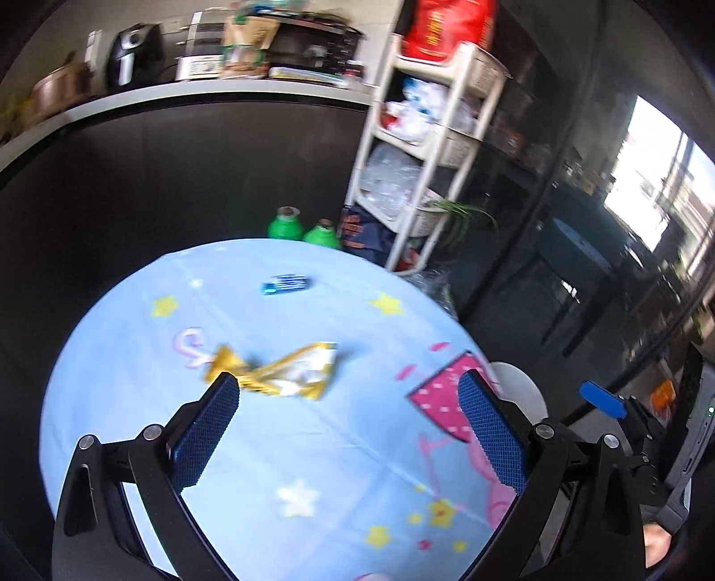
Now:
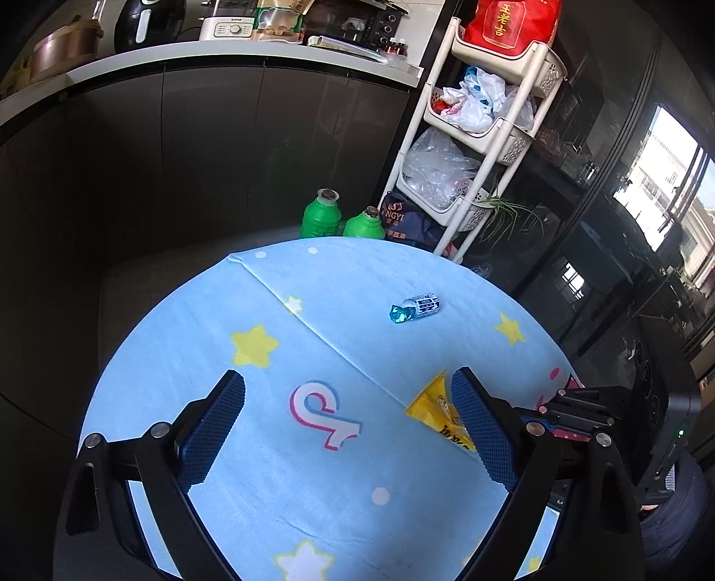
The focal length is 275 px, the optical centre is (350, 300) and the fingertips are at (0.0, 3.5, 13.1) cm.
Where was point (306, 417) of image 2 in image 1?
[182, 347]
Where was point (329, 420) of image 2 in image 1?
[196, 350]
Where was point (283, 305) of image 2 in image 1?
[188, 283]
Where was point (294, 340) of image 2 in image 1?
[188, 304]
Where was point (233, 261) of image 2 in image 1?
[165, 258]
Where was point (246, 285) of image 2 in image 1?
[169, 273]
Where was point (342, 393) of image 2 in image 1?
[209, 336]
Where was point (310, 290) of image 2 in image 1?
[211, 274]
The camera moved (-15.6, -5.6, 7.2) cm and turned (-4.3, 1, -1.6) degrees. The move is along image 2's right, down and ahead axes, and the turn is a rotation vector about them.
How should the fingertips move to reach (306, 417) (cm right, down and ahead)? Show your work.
Match in image 1: (182, 347)
Lens distortion: too large to triangulate
Depth ≈ 18.1 cm
Right of the camera ≈ -3.1 cm
Down from the camera ≈ 8.3 cm
Offset = (right, down, depth) − fingertips = (-3.1, 8.3, 18.1) − (0.0, 3.5, 13.1) = (-3.1, 4.8, 5.0) cm
Between the fingers? no
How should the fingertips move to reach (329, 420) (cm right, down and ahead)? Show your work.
Match in image 1: (196, 350)
Lens distortion: too large to triangulate
Depth ≈ 18.4 cm
Right of the camera ≈ -1.5 cm
Down from the camera ≈ 8.6 cm
Offset = (right, down, depth) − fingertips = (-1.5, 8.6, 18.4) − (0.0, 3.5, 13.1) = (-1.5, 5.1, 5.3) cm
Between the fingers? no
